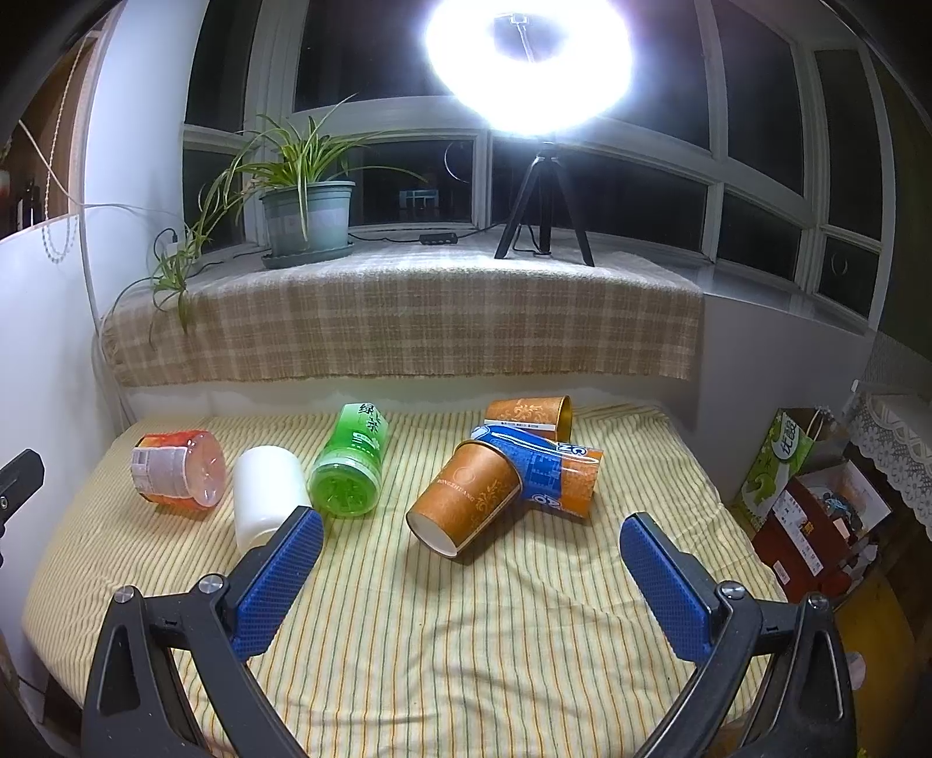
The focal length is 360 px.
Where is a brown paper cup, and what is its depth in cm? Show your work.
Pixel: (477, 483)
Edge pixels: (438, 474), (487, 523)
Size in the image = √((487 - 438)² + (523 - 474)²) = 69 px
Real size ≈ 5.6 cm
Depth = focal length × real size / size in the image = 360 × 5.6 / 69 = 29.2 cm
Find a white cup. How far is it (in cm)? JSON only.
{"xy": [269, 488], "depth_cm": 24.9}
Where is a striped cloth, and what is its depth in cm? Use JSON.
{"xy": [529, 646], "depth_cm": 21.1}
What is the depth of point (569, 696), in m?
0.172
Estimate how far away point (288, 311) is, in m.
0.381
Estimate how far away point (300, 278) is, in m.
0.367
